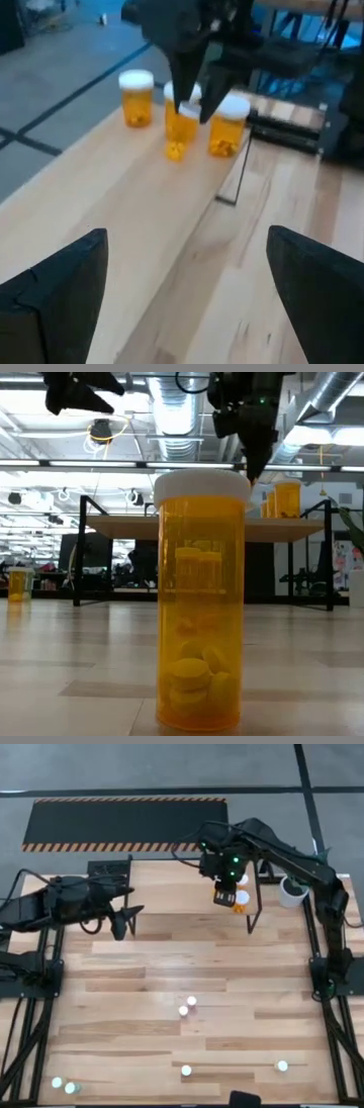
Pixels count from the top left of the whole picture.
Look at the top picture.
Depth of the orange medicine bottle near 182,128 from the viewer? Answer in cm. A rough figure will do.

42 centimetres

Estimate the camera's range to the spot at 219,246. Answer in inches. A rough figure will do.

20 inches

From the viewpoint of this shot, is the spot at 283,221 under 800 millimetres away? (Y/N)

Y

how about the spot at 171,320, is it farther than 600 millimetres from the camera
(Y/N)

N

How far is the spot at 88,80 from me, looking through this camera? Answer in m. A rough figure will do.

2.69 metres

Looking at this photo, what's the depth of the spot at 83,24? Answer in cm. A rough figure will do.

368 centimetres

